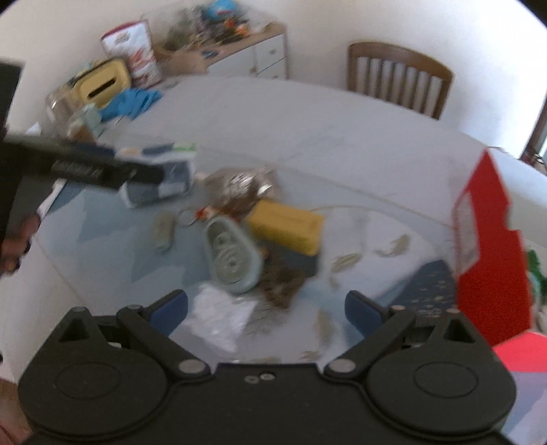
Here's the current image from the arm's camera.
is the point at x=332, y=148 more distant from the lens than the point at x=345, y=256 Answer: yep
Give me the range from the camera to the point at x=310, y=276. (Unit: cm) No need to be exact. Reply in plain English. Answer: In this image, the depth of the point at x=310, y=276 is roughly 25cm.
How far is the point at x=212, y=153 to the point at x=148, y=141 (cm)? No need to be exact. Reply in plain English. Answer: distance from the point at x=212, y=153 to the point at x=148, y=141 is roughly 16cm
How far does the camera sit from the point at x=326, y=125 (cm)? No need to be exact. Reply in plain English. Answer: From the viewpoint of this photo, the point at x=326, y=125 is 40cm away.
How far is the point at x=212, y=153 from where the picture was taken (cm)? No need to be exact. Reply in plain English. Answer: In this image, the depth of the point at x=212, y=153 is roughly 38cm.
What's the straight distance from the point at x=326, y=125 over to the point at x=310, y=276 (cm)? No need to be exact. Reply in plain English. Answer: A string stretched from the point at x=326, y=125 to the point at x=310, y=276 would measure 28cm.
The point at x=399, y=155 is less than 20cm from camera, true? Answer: nope
